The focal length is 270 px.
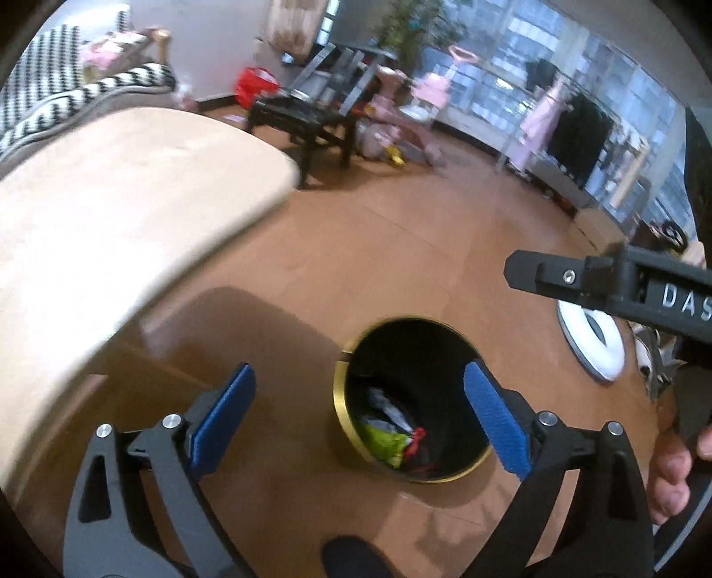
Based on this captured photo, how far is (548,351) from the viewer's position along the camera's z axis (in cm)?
82.6

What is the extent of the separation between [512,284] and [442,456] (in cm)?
42.9

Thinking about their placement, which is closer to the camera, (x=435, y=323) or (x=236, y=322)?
(x=435, y=323)

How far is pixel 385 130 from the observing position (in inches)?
52.26

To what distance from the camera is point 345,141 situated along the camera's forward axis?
111.4cm

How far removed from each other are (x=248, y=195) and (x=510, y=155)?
2856 mm

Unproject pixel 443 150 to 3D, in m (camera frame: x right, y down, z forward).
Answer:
(0.745, -1.191, 2.068)

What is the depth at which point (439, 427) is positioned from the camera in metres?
0.446

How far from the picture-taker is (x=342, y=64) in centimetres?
97.5

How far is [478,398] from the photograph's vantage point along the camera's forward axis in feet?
0.316

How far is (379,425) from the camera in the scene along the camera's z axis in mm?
482

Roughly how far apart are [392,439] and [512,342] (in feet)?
1.929

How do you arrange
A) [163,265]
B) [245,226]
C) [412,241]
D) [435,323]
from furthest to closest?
[412,241]
[435,323]
[245,226]
[163,265]

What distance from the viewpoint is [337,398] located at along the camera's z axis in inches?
11.59

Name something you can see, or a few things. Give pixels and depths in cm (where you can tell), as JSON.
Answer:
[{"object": "pale wooden table", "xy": [111, 214]}, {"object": "red ribbon scrap", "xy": [416, 440], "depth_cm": 45.8}, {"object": "yellow-green snack bag", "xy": [385, 443], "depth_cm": 44.3}, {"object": "black bin", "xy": [343, 400], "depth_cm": 29.0}, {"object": "wooden floor", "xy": [401, 249], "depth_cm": 94.0}]

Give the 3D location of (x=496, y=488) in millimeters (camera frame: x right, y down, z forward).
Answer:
(343, 496, 471)

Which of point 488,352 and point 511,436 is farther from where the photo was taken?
point 488,352

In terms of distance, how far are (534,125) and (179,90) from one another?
2649 mm
